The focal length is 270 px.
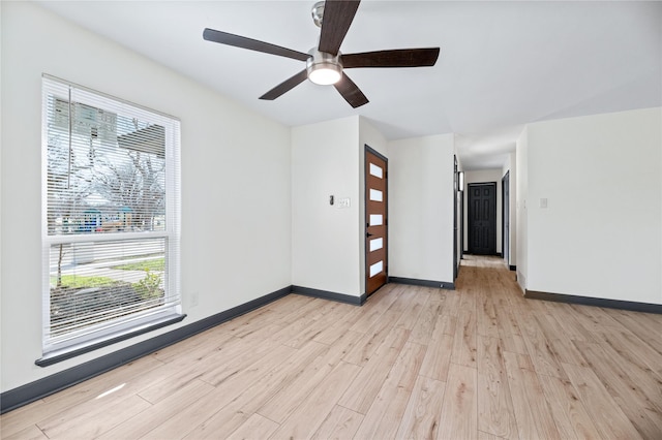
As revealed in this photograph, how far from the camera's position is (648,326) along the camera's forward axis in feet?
9.19

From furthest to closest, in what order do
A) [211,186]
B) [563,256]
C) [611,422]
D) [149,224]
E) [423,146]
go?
[423,146], [563,256], [211,186], [149,224], [611,422]

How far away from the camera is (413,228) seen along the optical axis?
14.9 feet

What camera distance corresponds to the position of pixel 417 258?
4500 mm

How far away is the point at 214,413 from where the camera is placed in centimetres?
160

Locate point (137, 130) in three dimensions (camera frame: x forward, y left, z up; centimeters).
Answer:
(221, 161, 74)

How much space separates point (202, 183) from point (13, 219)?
1.31 m

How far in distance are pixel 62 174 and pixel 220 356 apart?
1768 mm

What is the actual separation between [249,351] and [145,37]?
2627 mm

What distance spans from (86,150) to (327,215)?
8.28ft

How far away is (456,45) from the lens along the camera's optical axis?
203cm

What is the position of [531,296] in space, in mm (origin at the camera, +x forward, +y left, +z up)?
(3727, -2806, -1080)

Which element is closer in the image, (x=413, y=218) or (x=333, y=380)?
(x=333, y=380)

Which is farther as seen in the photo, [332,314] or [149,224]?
[332,314]

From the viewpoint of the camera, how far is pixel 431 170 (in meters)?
4.38

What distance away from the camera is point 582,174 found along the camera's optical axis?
3.49 meters

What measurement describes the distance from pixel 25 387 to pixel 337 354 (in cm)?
205

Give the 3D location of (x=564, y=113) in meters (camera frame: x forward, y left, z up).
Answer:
(3.36, -2.95, 1.35)

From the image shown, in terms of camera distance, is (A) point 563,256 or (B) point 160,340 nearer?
(B) point 160,340

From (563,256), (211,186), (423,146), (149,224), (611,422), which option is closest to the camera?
(611,422)

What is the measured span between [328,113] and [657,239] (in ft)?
14.0

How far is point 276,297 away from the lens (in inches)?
146

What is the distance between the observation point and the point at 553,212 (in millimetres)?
3629
